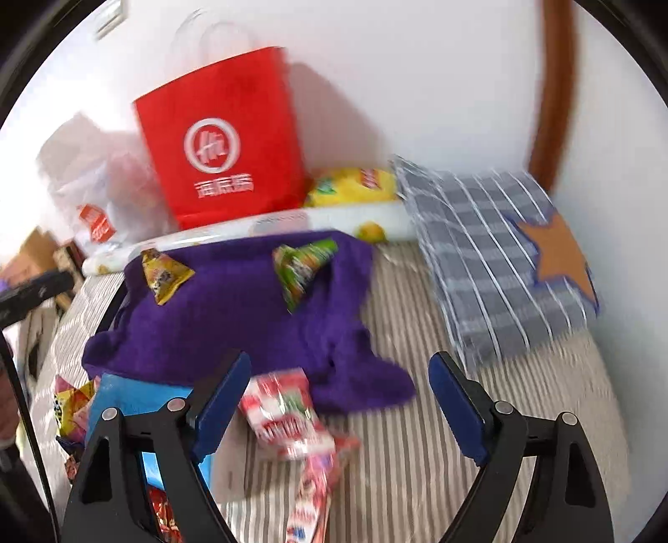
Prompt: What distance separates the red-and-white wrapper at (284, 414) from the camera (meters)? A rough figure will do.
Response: The red-and-white wrapper at (284, 414) sits about 0.16 meters away.

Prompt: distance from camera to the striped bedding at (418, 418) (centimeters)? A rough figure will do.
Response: Somewhere near 19 centimeters.

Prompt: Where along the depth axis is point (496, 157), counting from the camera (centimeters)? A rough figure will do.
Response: Looks like 39 centimeters.

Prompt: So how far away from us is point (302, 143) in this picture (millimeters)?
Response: The camera is 388 millimeters from point (302, 143).

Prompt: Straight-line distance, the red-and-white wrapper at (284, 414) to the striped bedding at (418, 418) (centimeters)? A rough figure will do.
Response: ~11 centimeters

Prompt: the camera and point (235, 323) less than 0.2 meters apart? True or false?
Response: False.

